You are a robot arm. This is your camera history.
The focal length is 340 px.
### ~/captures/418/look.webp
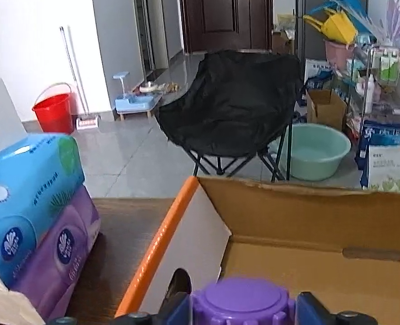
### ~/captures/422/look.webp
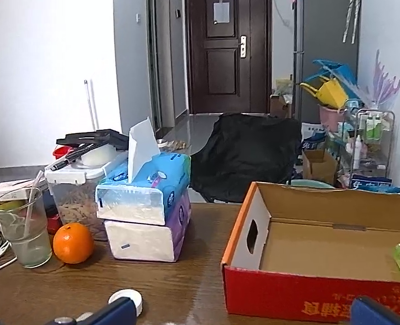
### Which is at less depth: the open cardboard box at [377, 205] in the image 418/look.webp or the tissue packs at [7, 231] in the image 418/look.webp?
tissue packs

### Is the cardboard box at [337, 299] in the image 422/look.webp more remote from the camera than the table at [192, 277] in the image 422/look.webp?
no

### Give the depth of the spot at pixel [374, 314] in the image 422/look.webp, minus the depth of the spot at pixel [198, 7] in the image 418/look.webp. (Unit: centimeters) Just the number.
-399.4

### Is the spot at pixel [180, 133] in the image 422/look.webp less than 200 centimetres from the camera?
no

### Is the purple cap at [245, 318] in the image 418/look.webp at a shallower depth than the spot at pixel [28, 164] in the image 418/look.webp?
yes

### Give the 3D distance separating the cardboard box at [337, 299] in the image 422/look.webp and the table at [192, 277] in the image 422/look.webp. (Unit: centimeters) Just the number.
19.4

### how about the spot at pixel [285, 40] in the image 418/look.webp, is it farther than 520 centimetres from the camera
no

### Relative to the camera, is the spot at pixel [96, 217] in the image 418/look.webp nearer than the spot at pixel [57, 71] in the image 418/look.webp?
yes

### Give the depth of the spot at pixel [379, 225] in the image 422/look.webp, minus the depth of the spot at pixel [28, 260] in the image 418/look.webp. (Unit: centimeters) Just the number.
27.1

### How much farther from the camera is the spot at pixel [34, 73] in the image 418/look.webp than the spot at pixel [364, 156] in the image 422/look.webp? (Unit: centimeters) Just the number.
64.0

